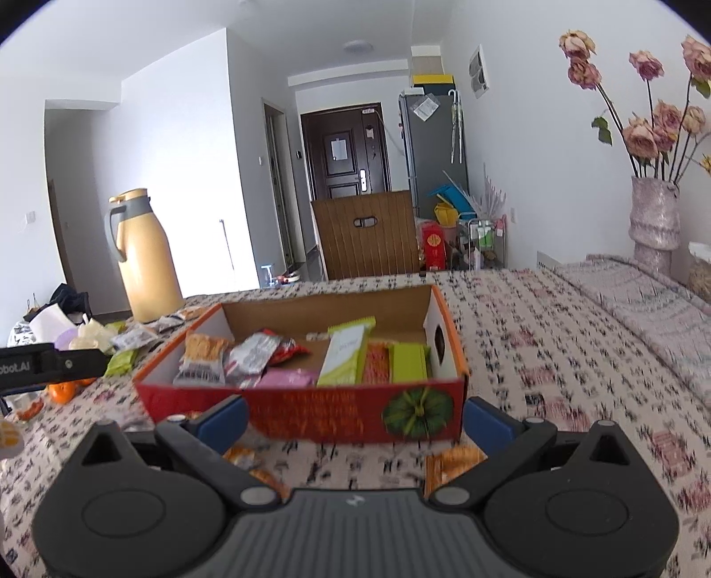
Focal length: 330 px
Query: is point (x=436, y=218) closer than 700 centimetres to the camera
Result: Yep
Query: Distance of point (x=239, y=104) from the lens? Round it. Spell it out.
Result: Two hundred forty-two centimetres
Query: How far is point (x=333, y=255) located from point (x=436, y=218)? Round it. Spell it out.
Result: One hundred ninety-two centimetres
